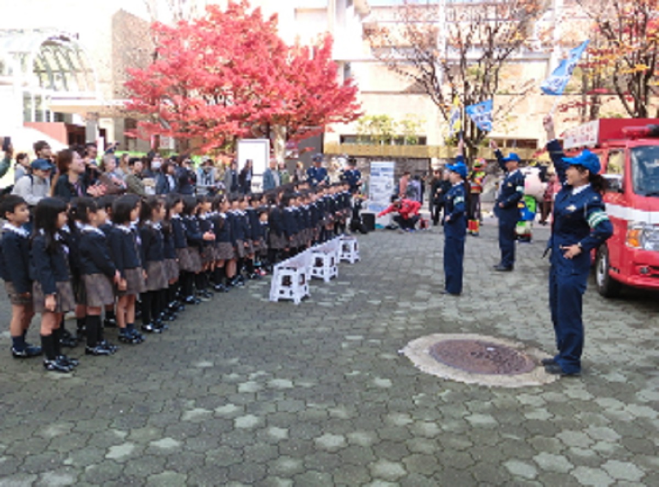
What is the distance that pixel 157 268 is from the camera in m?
6.11

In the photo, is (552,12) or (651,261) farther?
(552,12)

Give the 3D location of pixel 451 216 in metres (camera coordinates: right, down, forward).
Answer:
(1.77, -0.40, 8.09)

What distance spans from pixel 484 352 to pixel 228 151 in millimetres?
15319

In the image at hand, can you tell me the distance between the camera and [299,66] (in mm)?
18078

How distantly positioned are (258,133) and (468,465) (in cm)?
1767

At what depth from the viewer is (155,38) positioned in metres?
23.6

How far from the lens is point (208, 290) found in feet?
26.3

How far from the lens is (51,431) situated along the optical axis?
155 inches

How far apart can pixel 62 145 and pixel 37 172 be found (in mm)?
15706

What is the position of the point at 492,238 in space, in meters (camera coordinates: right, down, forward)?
(4.22, -0.12, 14.38)

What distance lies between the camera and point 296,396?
458 centimetres

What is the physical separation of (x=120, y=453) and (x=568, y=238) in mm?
4074

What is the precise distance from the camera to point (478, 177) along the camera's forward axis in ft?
50.3

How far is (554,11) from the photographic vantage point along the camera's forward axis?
75.2 ft

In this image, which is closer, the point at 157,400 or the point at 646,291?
the point at 157,400

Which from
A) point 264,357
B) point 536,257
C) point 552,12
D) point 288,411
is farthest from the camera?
point 552,12

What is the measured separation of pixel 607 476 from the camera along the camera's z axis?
11.6 feet

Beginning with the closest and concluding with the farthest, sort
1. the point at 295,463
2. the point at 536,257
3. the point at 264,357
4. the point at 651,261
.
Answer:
1. the point at 295,463
2. the point at 264,357
3. the point at 651,261
4. the point at 536,257

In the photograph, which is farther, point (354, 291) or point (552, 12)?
point (552, 12)

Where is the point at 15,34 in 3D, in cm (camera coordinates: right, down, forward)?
(-1433, -954, 2542)

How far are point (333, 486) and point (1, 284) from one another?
6725 millimetres

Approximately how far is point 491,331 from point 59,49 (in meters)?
27.7
